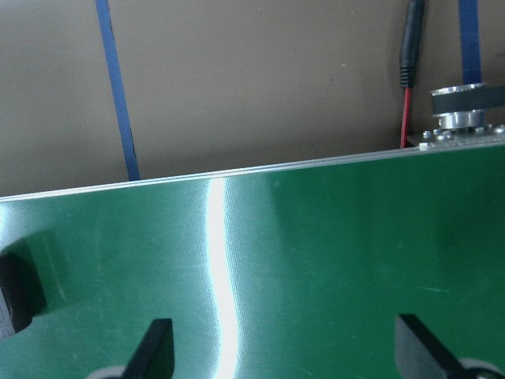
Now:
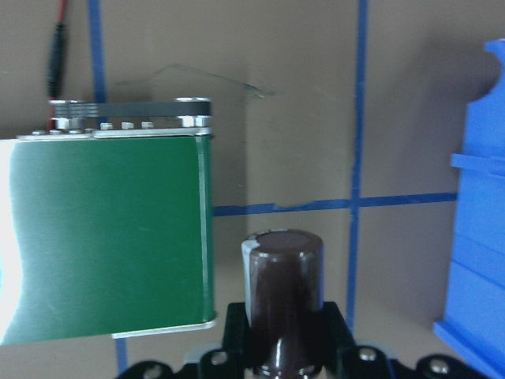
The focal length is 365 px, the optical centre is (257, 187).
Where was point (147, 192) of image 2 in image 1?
out of view
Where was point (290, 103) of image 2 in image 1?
out of view
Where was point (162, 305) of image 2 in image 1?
out of view
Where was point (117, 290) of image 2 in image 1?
out of view
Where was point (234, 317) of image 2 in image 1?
on the gripper
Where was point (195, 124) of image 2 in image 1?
out of view
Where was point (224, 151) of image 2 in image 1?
out of view
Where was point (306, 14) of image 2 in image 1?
out of view
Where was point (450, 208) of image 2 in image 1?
out of view
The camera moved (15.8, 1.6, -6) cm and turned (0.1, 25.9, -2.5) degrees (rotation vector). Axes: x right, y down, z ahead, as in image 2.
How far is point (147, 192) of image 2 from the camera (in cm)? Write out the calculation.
Same point in image 1: out of view, so can't triangulate
Depth by eye ≈ 26.8 cm
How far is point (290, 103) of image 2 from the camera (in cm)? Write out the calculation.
Same point in image 1: out of view, so can't triangulate
Depth by eye ≈ 33.9 cm
